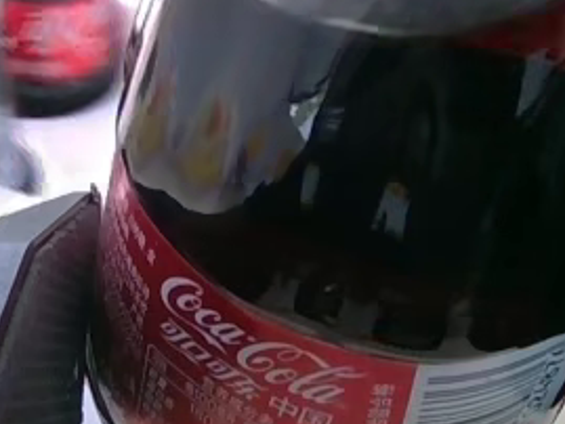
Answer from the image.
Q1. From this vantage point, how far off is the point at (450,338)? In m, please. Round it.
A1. 0.07

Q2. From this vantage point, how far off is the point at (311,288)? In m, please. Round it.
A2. 0.06

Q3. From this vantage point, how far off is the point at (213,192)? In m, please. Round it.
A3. 0.07

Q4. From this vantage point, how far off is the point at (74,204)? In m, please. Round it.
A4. 0.09

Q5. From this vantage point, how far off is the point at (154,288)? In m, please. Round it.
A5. 0.07

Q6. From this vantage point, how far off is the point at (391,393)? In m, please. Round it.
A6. 0.07

